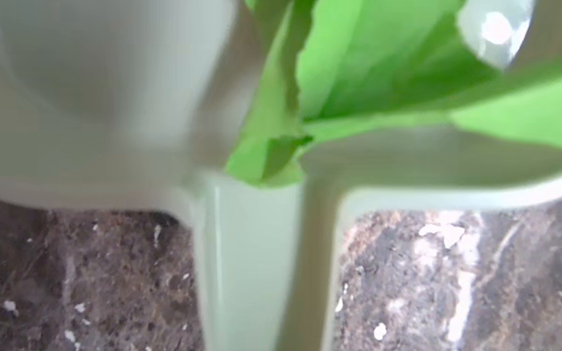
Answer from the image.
<question>Range to the point at x=208, y=8? Roughly is fine.</question>
<answer>8 cm</answer>
<question>Need depth of the point at x=348, y=258 from the camera. Roughly is fine.</question>
<answer>16 cm</answer>
<question>From where this photo was taken, how far away is the point at x=345, y=316? Roughly is fine.</question>
<answer>16 cm</answer>
